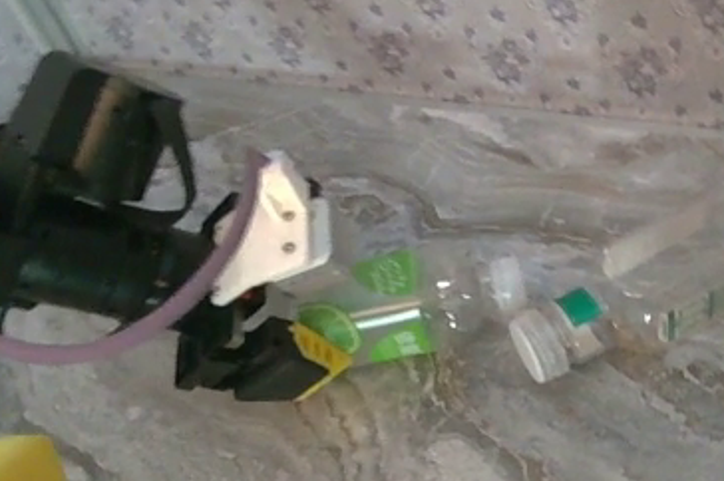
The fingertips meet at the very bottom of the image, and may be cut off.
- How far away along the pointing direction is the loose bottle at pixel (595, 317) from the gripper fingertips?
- About 29.3 centimetres.
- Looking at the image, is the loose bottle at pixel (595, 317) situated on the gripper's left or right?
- Looks like right.
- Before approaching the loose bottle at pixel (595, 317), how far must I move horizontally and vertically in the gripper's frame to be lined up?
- It's 8.9 centimetres to the right and 19.0 centimetres down in the gripper's frame.
